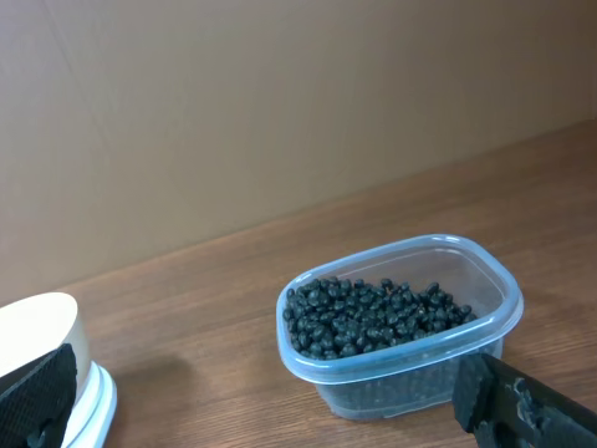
Q: please estimate depth for the surface at (88, 289)
a) 184.9in b) 94.2in c) 24.5in d) 48.0in
A: c)
Q: What's the spatial distance between the surface at (129, 371) and the surface at (393, 298)?
a) 11.3in b) 23.1in c) 5.5in d) 2.7in
A: a)
Q: What is the depth value of the surface at (321, 281)?
a) 12.9in b) 7.7in c) 21.6in d) 36.2in
A: a)
Q: Would you say the surface at (444, 245) is behind the surface at (32, 407), depth-wise, from the camera's view?
a) No b) Yes
A: b)
Q: Compute the depth of the surface at (393, 298) in camera coordinates.
a) 7.2in b) 4.2in c) 12.4in d) 2.4in
A: c)
Q: In three-dimensional space, how far apart are the surface at (371, 310) and the surface at (88, 289)?
a) 19.9in b) 10.4in c) 5.4in
A: a)
